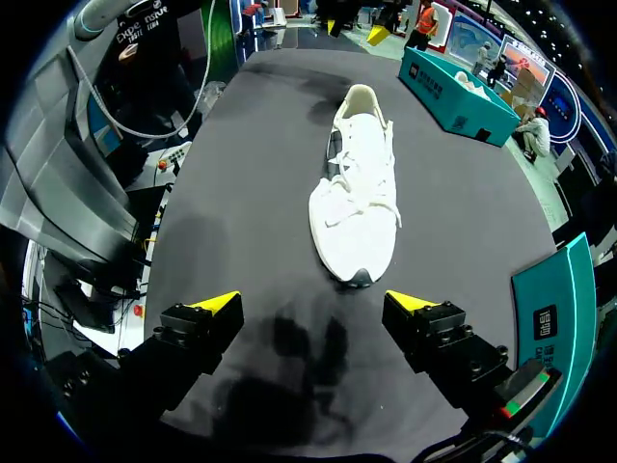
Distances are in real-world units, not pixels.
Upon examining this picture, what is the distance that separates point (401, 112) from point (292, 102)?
281mm

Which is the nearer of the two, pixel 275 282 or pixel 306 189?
pixel 275 282

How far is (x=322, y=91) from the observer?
0.474 meters

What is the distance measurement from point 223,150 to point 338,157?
238 mm

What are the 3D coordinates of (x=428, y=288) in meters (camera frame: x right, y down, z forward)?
(0.157, 0.091, 0.235)

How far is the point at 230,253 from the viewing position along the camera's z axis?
252 millimetres

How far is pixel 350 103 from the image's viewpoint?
26.2 centimetres

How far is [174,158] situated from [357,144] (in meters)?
0.716

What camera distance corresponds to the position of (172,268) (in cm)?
23.5

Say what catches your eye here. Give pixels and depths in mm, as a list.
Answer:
- sneaker [359,198]: 217 mm

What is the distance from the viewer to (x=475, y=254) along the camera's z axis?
259mm

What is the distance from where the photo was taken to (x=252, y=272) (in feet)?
0.792

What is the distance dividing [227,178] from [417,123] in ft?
1.499

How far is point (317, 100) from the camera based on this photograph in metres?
0.442

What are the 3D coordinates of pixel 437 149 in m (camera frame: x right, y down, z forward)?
(0.279, -0.161, 0.377)

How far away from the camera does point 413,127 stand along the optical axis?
0.411m

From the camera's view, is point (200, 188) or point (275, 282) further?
point (200, 188)

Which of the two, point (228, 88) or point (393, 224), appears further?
point (228, 88)
